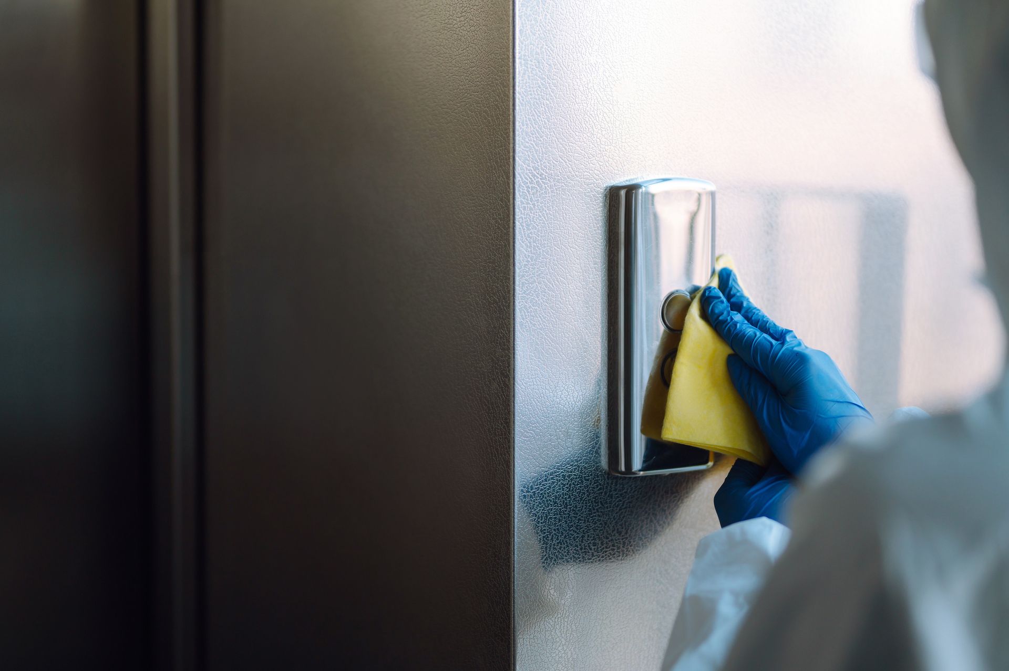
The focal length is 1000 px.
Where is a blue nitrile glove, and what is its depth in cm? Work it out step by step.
Location: (782, 377)
Endpoints: (713, 288), (829, 443)
Span in pixels = √((829 − 713)² + (443 − 288)²) = 194 px
Actual span ≈ 14.0 cm
Distance from the camera = focal length × actual span / span in pixels = 1000 × 14.0 / 194 = 72.2 cm
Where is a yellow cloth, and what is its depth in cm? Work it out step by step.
Location: (708, 392)
Endpoints: (719, 257), (722, 452)
Span in pixels = √((722 − 719)² + (452 − 257)²) = 195 px
Actual span ≈ 14.5 cm
Distance from the camera = focal length × actual span / span in pixels = 1000 × 14.5 / 195 = 74.4 cm
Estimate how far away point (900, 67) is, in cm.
83.6
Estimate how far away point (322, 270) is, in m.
0.955
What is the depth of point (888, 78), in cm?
83.4
